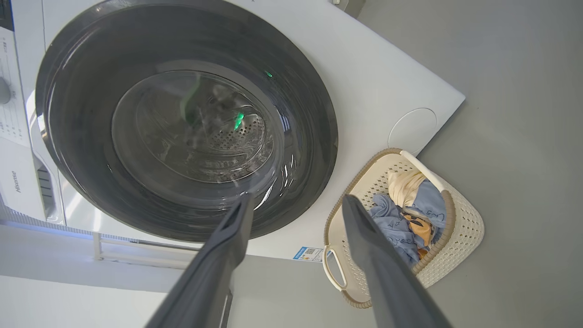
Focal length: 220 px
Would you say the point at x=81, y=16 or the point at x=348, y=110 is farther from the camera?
The point at x=348, y=110.
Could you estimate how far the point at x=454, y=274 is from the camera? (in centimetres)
38.7 cm.
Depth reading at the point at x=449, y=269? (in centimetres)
37.0 cm.
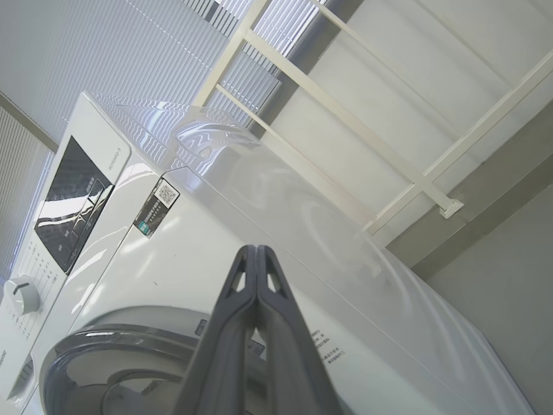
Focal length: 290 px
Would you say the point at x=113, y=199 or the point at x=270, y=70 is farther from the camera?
The point at x=270, y=70.
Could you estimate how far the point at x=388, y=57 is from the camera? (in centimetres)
94.7 cm.
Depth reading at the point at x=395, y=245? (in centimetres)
114.5 cm.
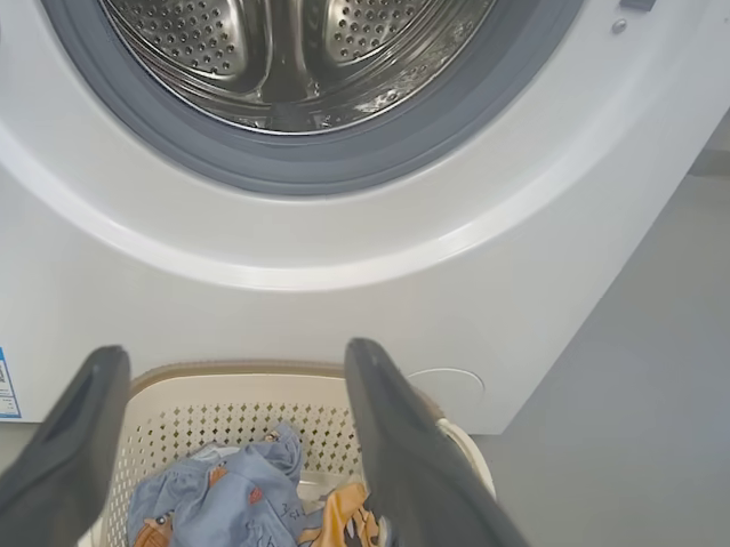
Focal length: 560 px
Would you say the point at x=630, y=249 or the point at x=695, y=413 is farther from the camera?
The point at x=695, y=413.
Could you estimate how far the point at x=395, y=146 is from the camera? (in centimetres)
39.7 cm.
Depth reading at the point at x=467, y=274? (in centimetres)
47.6 cm.
